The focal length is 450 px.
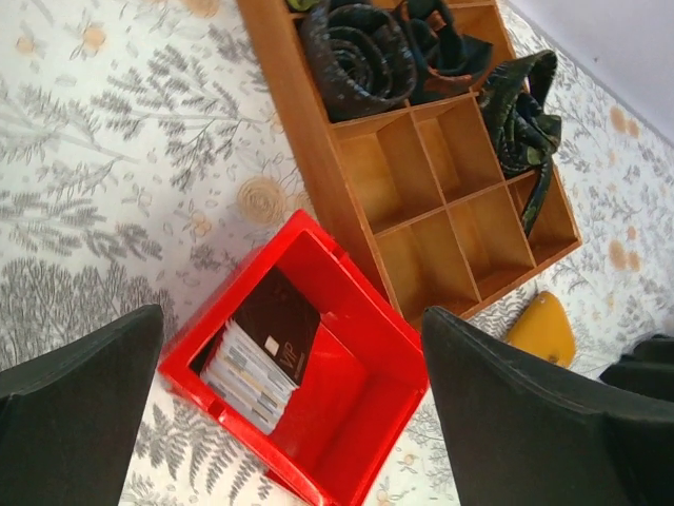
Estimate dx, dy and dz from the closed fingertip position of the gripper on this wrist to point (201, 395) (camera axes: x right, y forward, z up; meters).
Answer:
(-0.050, 0.063, -0.048)

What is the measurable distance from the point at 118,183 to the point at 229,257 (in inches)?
3.42

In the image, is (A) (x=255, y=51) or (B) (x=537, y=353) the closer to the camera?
(A) (x=255, y=51)

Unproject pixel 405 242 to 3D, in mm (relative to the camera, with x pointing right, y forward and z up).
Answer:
(59, 404, 9)

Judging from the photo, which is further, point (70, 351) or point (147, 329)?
point (147, 329)

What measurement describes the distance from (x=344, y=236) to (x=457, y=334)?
226mm

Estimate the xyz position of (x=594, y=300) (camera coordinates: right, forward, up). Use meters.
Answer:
(0.305, 0.561, -0.057)

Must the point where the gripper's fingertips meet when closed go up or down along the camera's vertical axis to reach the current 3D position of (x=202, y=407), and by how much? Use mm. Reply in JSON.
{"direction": "down", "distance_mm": 54}

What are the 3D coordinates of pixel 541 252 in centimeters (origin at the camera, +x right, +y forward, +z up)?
(20.0, 46.2, 0.0)

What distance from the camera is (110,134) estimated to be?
0.924ft

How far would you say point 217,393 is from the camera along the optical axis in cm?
23.7

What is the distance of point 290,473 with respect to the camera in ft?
0.764

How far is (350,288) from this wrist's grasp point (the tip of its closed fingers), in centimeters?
13.5

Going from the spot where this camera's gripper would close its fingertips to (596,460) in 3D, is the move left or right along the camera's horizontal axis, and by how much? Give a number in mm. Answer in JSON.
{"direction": "right", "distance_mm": 51}

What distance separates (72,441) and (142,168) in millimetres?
237

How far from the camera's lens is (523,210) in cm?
46.2

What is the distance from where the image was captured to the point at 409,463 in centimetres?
37.2

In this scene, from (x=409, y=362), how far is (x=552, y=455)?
0.238 meters

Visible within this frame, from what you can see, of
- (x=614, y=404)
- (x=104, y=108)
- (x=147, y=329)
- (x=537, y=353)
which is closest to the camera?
(x=614, y=404)

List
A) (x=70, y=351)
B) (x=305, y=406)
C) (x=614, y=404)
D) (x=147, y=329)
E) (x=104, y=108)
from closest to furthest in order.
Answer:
(x=614, y=404), (x=70, y=351), (x=147, y=329), (x=104, y=108), (x=305, y=406)

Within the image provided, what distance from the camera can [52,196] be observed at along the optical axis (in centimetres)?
25.7

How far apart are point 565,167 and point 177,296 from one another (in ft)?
1.619

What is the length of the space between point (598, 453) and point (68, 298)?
0.270 meters

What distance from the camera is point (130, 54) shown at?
297 millimetres

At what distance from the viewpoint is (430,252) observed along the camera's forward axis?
15.90 inches

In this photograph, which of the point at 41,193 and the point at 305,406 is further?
the point at 305,406

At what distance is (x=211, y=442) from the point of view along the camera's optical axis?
28.6 centimetres
